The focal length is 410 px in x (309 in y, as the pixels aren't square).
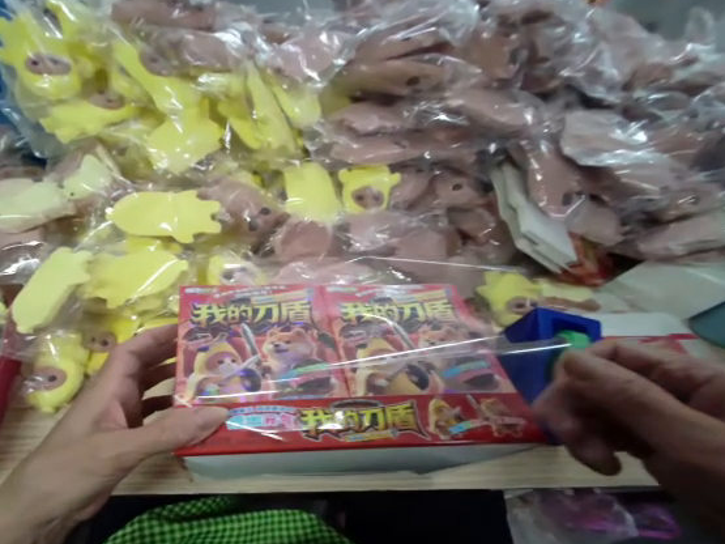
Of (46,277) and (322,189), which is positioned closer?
(46,277)

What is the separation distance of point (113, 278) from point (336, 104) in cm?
37.7

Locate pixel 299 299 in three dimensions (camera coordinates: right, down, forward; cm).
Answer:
(-4.5, 2.5, 29.4)

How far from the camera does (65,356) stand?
31.7 cm

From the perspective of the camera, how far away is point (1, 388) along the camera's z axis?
264 millimetres

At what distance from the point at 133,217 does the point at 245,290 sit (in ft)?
0.552

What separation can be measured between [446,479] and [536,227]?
1.131 feet

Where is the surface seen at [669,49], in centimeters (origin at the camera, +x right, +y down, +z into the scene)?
(33.3, -33.6, 70.0)

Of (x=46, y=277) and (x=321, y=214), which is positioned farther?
(x=321, y=214)

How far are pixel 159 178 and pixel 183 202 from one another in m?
0.042

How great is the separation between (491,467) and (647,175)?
43.6 cm

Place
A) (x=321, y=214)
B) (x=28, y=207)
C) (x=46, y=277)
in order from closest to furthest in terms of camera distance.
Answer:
(x=46, y=277), (x=28, y=207), (x=321, y=214)

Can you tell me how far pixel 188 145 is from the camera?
0.416 m

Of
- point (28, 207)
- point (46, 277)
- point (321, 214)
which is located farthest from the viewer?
point (321, 214)

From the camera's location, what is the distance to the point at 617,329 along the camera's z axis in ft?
1.945

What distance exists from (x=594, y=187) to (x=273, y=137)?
37.1 cm

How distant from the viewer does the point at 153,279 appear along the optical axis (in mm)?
358

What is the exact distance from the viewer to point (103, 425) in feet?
0.584

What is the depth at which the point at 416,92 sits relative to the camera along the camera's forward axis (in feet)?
1.719

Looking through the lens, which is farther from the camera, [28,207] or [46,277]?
[28,207]

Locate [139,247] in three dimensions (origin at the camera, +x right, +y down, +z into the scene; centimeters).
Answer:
(-21.6, -3.8, 37.3)

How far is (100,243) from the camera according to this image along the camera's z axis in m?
0.388

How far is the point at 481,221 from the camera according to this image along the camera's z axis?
614mm
